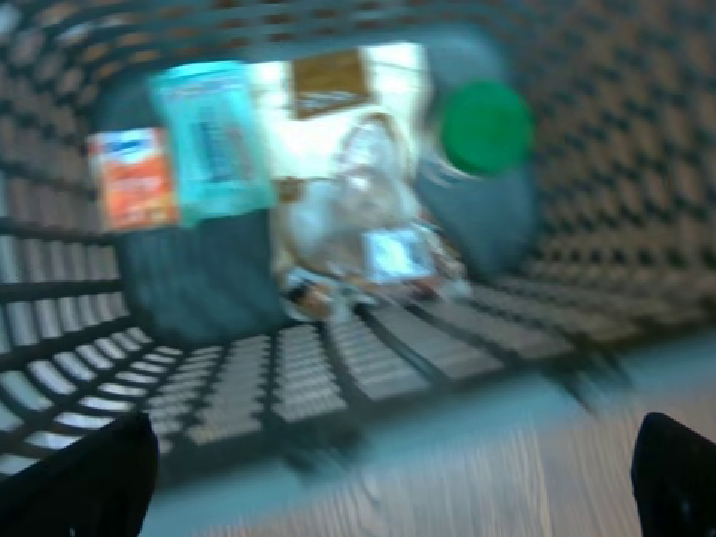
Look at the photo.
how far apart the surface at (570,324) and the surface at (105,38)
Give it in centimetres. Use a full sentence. The distance of the surface at (570,324) from the surface at (105,38) is about 35.8 cm.
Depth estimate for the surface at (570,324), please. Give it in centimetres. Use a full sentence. The z-distance from the camera to the surface at (570,324) is 24.8 cm.
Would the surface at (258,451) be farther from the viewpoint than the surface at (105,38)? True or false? False.
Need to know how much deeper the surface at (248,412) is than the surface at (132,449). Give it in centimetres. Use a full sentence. The camera's distance to the surface at (248,412) is greater than its distance to the surface at (132,449) by 12.9 cm.
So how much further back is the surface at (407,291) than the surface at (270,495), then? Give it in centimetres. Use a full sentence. The surface at (407,291) sits deeper in the scene than the surface at (270,495), by 22.3 cm.
